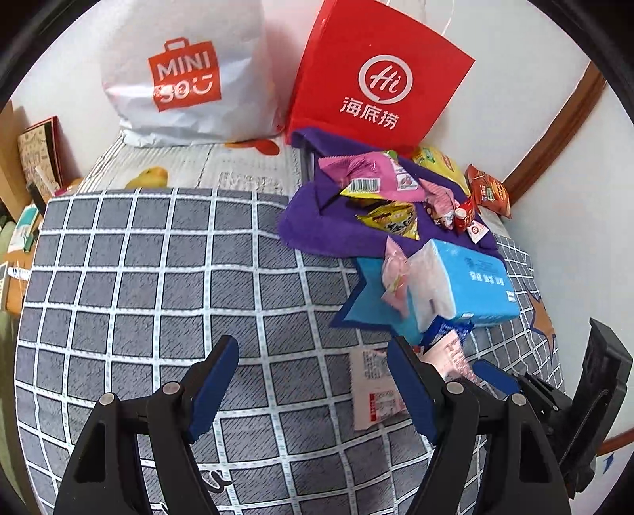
[INFO] line length the red paper bag at 376,79 to the checked bedspread at 158,286 (cm): 37
[INFO] line length the yellow bag at 396,222 to the spot at 438,110 (cm): 24
[INFO] line length the pink bag at 372,178 to the spot at 144,388 (cm): 29
[INFO] line length the spot at 147,370 to the spot at 173,136 (cm): 30
